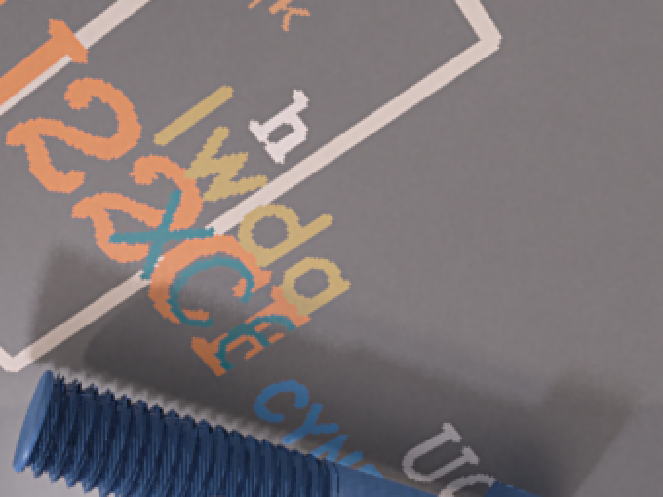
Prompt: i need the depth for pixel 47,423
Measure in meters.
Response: Depth: 0.182 m.

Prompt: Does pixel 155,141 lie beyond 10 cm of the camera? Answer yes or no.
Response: yes

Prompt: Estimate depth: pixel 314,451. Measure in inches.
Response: The camera is 8.6 in from pixel 314,451.

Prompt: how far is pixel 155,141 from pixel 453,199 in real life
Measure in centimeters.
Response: My estimate is 5.4 cm.

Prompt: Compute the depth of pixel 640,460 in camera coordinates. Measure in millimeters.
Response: About 230 mm.

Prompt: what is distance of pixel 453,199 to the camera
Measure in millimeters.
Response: 196 mm.

